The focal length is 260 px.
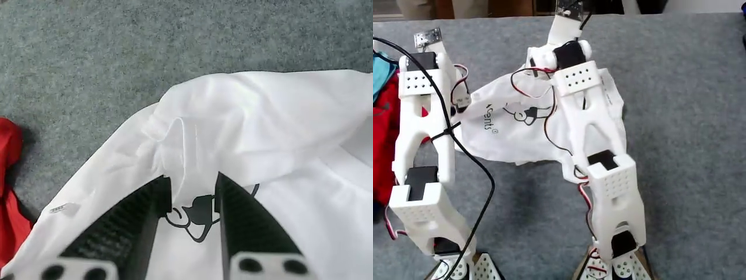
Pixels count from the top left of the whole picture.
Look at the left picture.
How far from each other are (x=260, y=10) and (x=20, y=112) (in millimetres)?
288

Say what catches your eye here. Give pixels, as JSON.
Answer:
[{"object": "white shirt", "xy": [280, 117]}]

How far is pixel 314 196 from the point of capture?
16.3cm

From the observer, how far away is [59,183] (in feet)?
0.982

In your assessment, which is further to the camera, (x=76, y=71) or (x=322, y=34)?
(x=76, y=71)

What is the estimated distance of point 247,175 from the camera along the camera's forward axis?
6.35 inches

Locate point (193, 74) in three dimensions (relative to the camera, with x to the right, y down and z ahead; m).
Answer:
(0.010, -0.058, 0.245)

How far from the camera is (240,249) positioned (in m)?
0.081

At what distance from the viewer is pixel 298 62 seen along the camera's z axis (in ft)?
0.700

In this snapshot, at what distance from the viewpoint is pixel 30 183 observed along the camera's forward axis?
12.40 inches

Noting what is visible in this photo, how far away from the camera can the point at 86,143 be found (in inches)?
11.32

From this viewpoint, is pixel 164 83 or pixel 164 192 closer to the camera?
pixel 164 192

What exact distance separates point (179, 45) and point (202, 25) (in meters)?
0.027

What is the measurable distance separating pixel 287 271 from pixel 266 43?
0.193m

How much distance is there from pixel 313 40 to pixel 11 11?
34.2cm

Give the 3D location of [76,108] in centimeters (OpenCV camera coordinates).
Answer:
(-11.8, -3.2, 29.3)

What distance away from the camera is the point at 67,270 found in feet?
0.233

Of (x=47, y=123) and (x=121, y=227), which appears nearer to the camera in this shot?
(x=121, y=227)
